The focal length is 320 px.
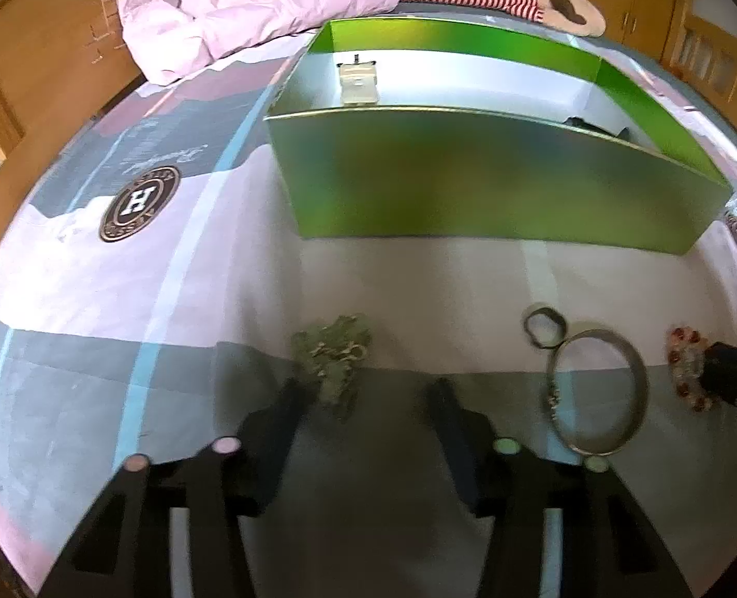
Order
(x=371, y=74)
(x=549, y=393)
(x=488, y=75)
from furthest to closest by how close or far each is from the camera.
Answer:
1. (x=488, y=75)
2. (x=371, y=74)
3. (x=549, y=393)

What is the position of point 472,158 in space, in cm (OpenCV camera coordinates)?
(4.1, -5.5, 11.2)

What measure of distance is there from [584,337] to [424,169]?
10.7 centimetres

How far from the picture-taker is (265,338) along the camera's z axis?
128mm

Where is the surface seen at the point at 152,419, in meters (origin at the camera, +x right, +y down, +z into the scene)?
(-0.100, 0.056, 0.115)

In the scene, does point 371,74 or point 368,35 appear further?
point 368,35

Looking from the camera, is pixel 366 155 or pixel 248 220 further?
pixel 248 220

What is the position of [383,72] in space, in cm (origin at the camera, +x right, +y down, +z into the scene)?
(1.5, -20.8, 23.8)

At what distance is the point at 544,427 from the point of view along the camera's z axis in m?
0.108

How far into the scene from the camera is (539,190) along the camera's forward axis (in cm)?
12.3

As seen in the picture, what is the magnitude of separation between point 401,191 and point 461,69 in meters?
0.207

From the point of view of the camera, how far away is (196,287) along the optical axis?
0.149 meters

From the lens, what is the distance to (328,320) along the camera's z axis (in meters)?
0.136

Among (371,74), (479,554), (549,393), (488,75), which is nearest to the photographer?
(479,554)

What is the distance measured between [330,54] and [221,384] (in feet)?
0.854

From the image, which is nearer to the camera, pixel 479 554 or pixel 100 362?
pixel 479 554

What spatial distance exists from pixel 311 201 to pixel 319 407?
0.289 feet

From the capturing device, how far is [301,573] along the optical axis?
3.29 inches

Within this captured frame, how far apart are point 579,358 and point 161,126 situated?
41.4 centimetres

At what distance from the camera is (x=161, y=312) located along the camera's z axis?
0.469 ft

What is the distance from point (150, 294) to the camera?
0.149m

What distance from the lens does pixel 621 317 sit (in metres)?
0.129

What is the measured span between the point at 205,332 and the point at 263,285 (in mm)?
36
